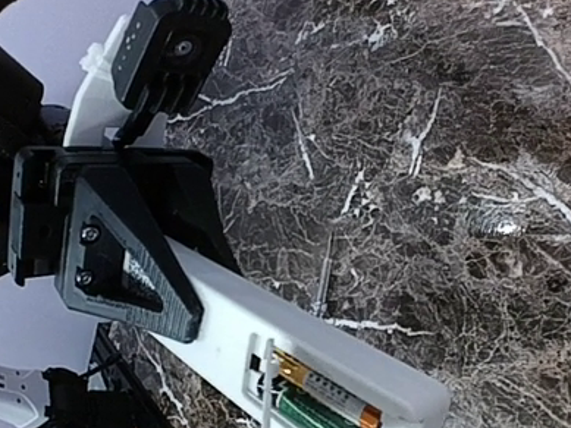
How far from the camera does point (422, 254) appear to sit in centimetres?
34.4

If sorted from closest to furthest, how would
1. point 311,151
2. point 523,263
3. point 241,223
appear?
point 523,263, point 311,151, point 241,223

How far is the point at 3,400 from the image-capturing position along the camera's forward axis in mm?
465

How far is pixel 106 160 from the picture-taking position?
0.671 feet

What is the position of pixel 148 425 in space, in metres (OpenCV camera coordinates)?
(-0.171, 0.265, 0.577)

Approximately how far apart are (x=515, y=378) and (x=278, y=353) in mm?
195

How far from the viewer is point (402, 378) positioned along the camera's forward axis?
0.405ft

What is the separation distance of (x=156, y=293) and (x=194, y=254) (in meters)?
0.022

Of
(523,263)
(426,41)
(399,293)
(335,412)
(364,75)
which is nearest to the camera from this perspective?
(335,412)

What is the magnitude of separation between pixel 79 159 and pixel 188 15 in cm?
7.4

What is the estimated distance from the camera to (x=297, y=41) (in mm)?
516

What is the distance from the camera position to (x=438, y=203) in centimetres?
34.2

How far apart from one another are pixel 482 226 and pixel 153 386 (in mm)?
471

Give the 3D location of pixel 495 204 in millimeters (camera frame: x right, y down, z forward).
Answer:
(135, -8, 306)

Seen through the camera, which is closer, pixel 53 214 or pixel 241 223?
pixel 53 214

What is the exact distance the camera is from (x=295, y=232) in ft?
1.488

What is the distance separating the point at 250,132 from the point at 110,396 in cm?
37.6

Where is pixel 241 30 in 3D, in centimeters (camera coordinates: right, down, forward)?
(-5.5, -23.8, 61.9)

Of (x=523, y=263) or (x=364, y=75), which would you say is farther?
(x=364, y=75)

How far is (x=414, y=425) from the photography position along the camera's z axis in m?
0.114

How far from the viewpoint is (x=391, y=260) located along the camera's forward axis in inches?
14.30

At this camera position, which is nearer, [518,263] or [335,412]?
[335,412]

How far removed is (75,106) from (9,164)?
95 mm
